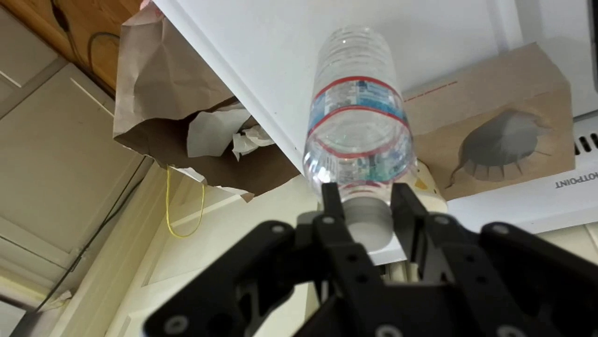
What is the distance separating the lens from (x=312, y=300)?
0.558 m

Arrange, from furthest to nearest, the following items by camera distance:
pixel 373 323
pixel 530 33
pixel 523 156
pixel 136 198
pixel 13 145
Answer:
pixel 136 198, pixel 13 145, pixel 530 33, pixel 523 156, pixel 373 323

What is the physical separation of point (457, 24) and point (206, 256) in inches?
40.39

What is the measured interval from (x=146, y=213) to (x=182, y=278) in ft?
1.807

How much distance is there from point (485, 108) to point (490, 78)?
0.040 meters

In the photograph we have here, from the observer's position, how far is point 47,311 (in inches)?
49.83

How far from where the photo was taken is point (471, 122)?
0.989ft

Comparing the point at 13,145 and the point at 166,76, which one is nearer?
the point at 166,76

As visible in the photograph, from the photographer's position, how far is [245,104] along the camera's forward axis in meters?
0.410

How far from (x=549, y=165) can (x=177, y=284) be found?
3.590 ft

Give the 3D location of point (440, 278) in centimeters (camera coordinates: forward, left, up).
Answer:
(10.4, -4.2, -3.3)

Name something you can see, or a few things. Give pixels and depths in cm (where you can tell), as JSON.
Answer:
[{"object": "water bottle", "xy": [357, 126]}, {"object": "paper bag", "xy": [173, 84], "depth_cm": 56.4}]

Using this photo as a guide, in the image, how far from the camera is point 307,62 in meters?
0.360

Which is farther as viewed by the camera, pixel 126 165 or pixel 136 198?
pixel 126 165

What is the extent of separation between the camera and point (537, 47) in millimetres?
309

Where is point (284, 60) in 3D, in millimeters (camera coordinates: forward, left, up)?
(362, 18, 116)

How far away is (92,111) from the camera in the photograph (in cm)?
164.3

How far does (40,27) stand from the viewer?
1.522 metres
